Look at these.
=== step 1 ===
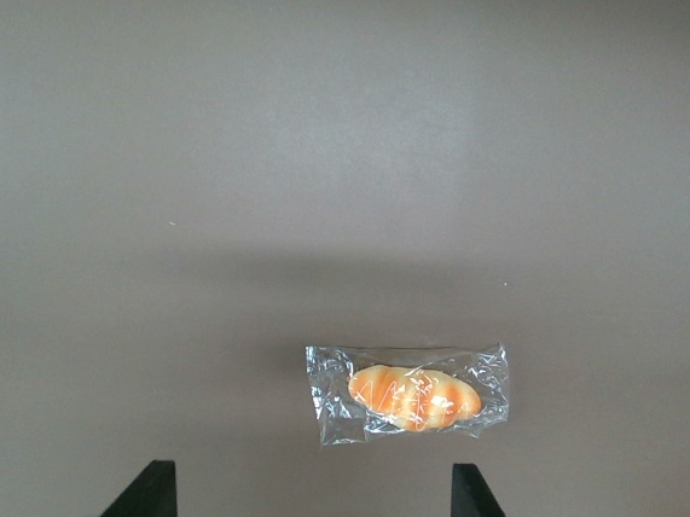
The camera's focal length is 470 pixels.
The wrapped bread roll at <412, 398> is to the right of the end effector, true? Yes
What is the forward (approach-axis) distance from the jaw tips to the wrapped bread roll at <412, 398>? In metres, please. 0.274
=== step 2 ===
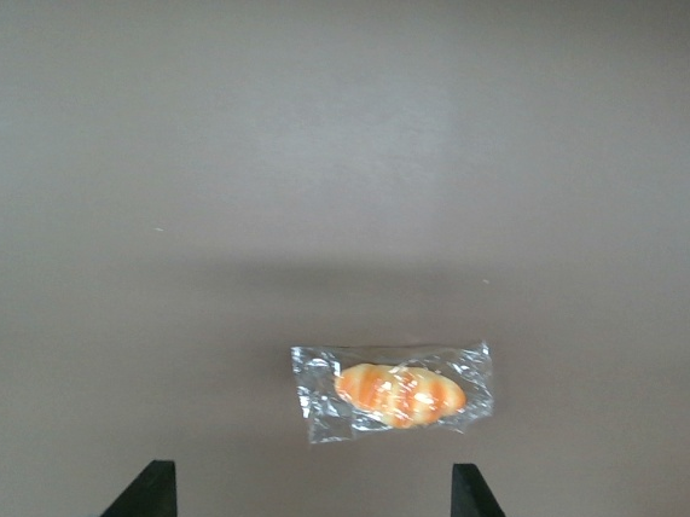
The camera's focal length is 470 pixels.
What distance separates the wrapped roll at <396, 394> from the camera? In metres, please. 0.459
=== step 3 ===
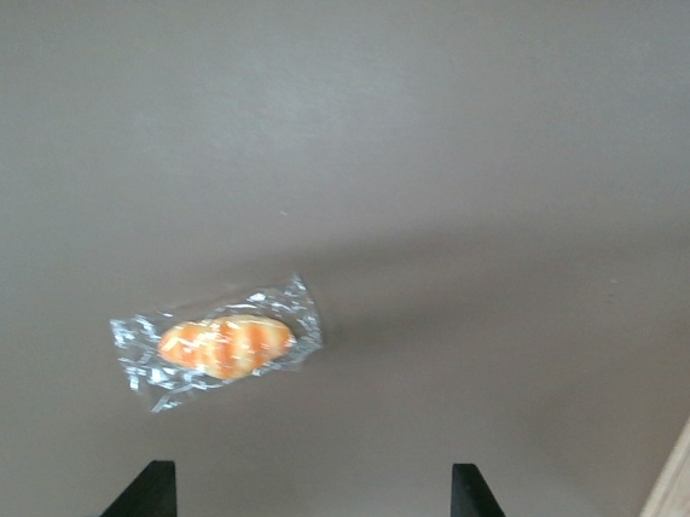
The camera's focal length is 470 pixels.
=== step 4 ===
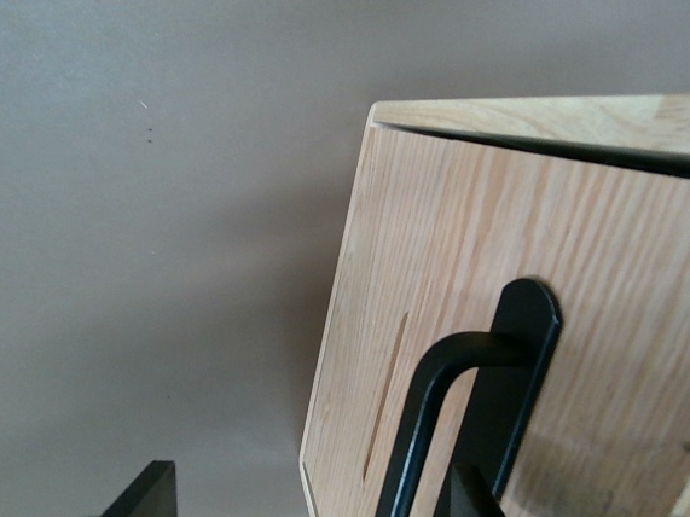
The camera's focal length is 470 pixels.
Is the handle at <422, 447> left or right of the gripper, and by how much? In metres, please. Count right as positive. 0.037
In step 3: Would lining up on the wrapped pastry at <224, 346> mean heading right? No
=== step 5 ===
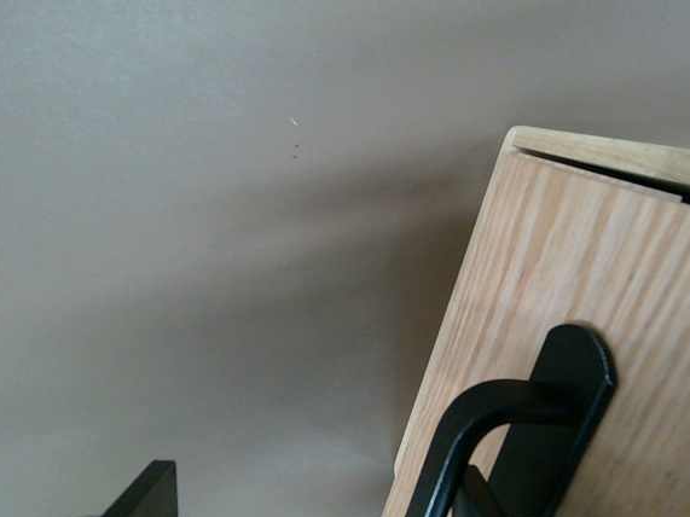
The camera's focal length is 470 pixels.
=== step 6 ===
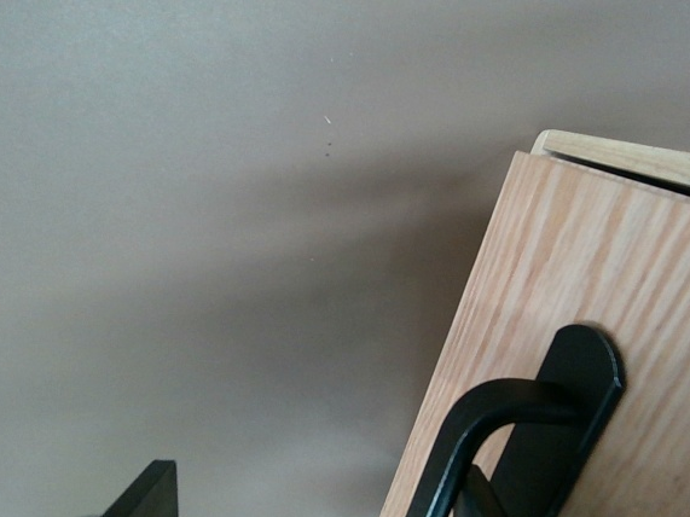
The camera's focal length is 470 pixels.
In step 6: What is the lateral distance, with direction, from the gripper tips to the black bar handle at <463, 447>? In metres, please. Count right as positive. 0.045
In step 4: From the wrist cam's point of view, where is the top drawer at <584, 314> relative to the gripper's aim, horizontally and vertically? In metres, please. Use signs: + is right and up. 0.079, 0.052
